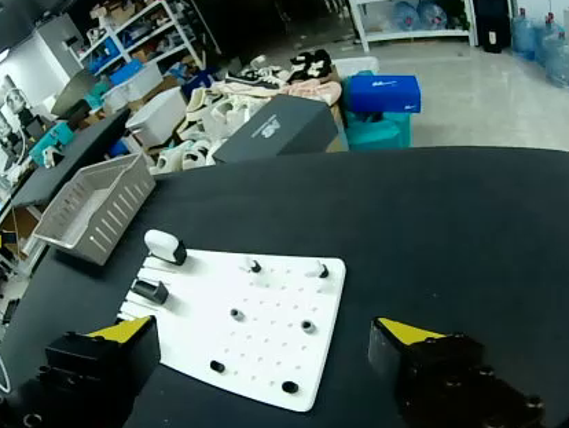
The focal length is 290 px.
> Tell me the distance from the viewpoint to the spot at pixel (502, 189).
28.2 centimetres
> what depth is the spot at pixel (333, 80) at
113.2 centimetres
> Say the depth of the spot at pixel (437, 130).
151.4 centimetres
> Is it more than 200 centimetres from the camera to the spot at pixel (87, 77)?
Yep
